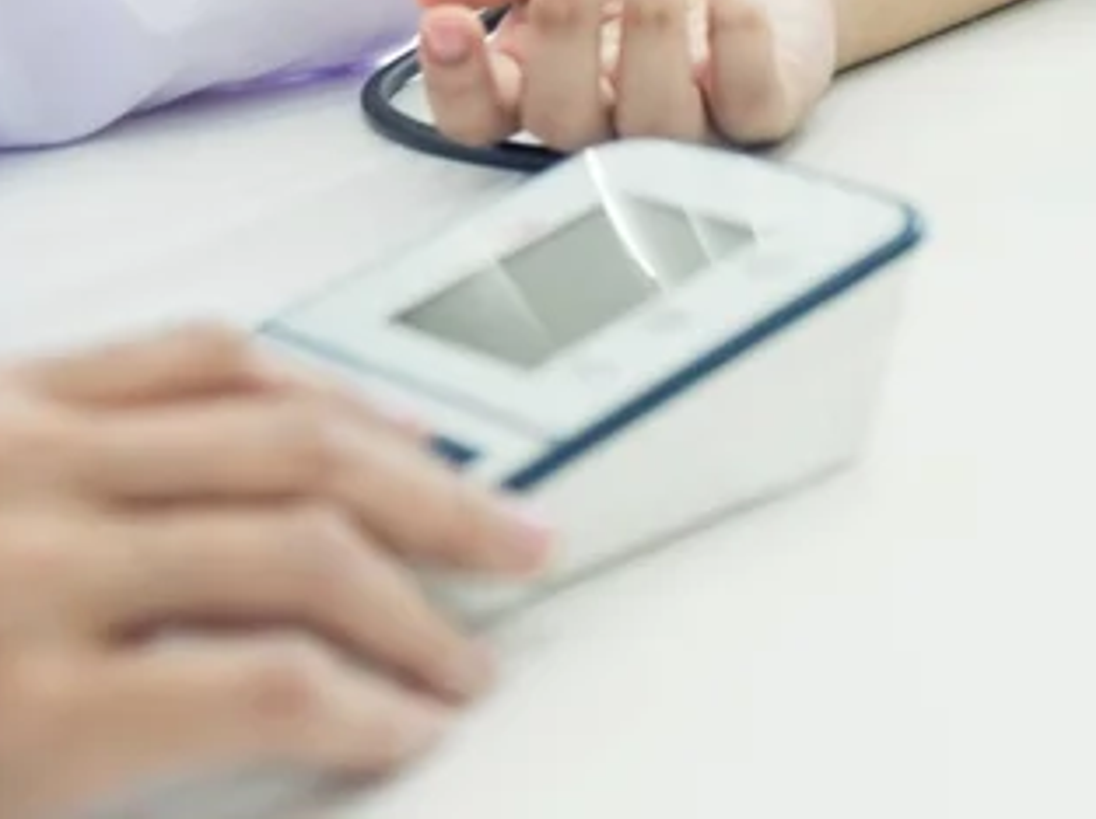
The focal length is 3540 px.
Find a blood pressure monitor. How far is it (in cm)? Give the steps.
Position in the image: (632, 341)
Edges: (267, 341), (898, 299)
Apparent size = √((898 − 267)² + (341 − 299)²) = 632 px
True size ≈ 15.8 cm
Distance from the camera = focal length × true size / apparent size = 3540 × 15.8 / 632 = 88.5 cm
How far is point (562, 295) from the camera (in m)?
0.894
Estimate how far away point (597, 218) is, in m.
0.925
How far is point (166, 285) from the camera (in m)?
1.036
